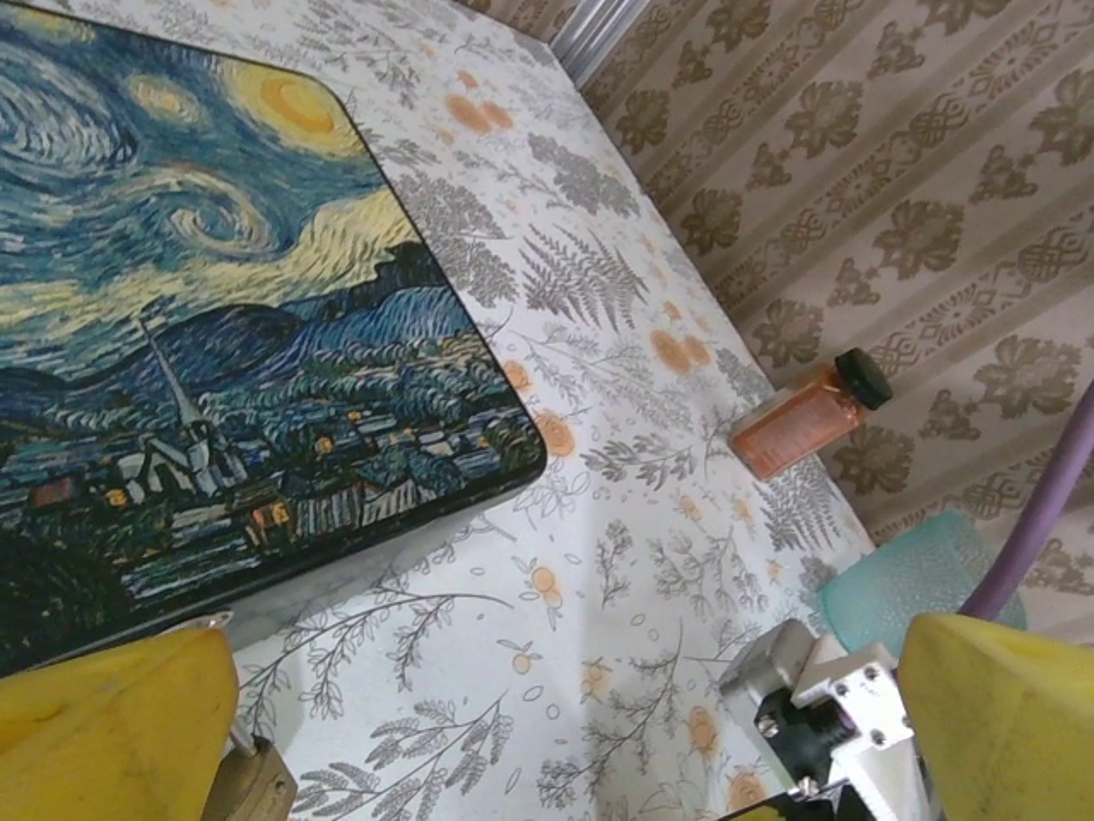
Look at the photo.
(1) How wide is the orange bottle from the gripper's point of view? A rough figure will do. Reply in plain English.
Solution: 0.05 m
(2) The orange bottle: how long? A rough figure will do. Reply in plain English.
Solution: Somewhere around 0.11 m.
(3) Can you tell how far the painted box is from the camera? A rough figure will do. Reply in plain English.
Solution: Roughly 0.16 m from the viewpoint.
